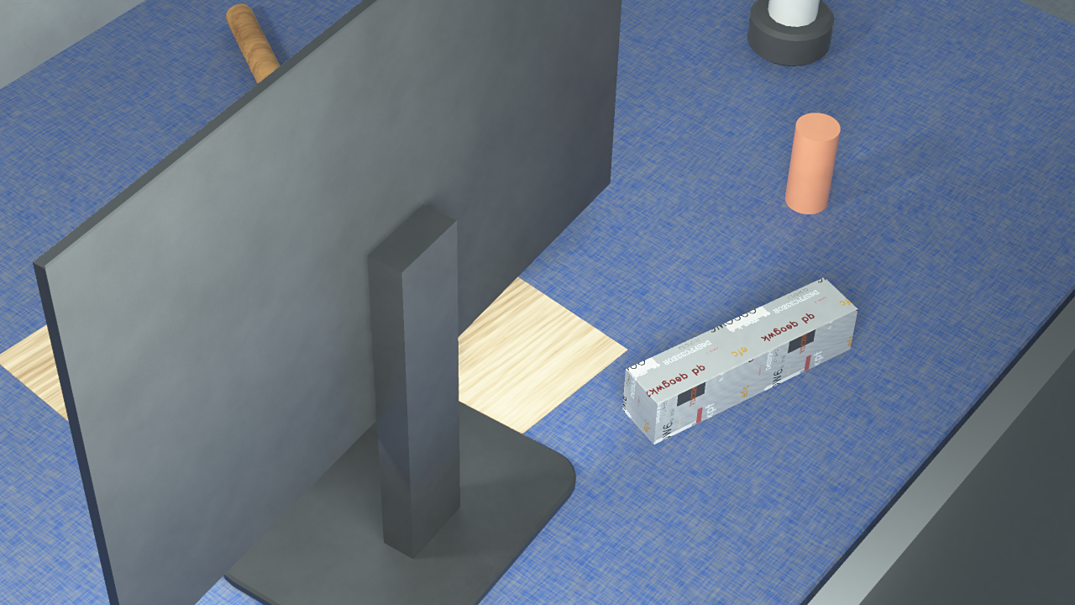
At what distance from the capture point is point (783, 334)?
1.416 m

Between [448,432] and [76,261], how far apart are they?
42.0cm

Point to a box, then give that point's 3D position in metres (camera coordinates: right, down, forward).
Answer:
(738, 360), at (0.146, 0.042, 1.397)

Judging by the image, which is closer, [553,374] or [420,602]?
[420,602]

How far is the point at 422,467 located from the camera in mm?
1255

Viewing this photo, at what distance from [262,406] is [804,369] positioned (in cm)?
50.4

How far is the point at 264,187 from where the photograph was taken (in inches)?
39.43

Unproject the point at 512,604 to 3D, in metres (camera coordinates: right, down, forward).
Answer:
(-0.017, 0.203, 1.294)

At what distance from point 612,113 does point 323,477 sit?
1.073 ft

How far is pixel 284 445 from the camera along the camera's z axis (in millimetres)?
1138

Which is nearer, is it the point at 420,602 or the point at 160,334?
the point at 160,334

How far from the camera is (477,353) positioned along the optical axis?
1458 millimetres

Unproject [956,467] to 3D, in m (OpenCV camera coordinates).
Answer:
(0.225, 0.089, 1.033)

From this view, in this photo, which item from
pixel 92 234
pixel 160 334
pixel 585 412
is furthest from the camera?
pixel 585 412

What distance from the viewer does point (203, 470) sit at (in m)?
1.069

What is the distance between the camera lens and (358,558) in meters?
1.305

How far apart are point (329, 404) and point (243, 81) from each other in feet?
1.949

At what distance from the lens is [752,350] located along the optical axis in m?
1.404
